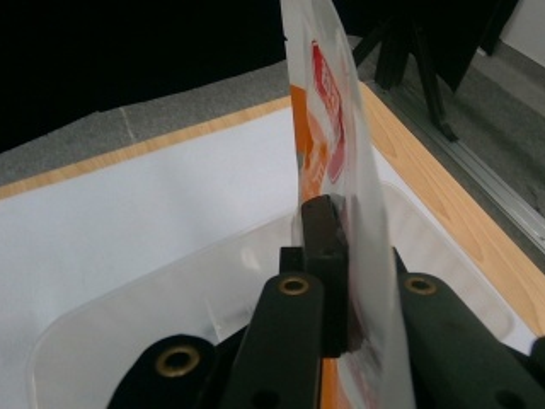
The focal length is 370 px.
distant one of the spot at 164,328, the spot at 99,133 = The spot at 99,133.
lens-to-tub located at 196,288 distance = 245 mm.
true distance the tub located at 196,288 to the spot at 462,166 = 1169 mm.
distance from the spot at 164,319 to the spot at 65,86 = 1014 mm.
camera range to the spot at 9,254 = 341 mm.
